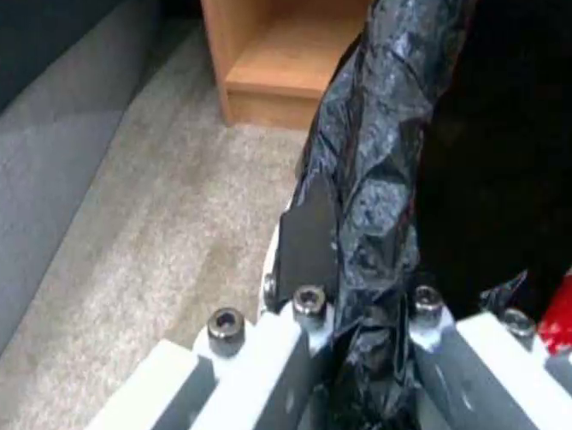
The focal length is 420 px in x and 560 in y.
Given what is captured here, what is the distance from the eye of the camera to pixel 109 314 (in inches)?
20.41

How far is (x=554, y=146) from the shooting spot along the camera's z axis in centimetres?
21.0

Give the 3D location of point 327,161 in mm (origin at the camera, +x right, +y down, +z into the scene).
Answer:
(13, -13, 129)

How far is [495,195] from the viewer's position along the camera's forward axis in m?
0.232

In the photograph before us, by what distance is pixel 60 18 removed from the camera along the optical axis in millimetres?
504

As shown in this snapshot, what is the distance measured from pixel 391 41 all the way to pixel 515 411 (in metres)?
0.075

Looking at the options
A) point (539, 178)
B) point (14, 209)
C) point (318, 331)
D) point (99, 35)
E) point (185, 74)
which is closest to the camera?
point (318, 331)

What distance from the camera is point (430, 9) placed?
11.3 cm

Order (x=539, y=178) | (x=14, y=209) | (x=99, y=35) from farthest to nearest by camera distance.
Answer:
(x=99, y=35), (x=14, y=209), (x=539, y=178)

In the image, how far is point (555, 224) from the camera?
0.230 meters

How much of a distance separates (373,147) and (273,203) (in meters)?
0.496

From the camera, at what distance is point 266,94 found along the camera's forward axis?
0.681m

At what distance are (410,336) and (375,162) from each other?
0.108ft

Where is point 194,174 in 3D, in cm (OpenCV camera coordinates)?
(-14.3, -4.9, 66.1)

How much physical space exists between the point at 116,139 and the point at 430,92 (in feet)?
2.359

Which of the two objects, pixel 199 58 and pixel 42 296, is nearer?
pixel 42 296

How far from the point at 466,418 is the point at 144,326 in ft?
1.546

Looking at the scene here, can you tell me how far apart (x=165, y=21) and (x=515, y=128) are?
968 mm

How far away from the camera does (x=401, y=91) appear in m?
0.109

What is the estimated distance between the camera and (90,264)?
57.2 centimetres

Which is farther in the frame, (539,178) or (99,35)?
(99,35)

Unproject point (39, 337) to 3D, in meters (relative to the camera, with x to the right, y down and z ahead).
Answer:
(-0.296, 0.110, 0.510)
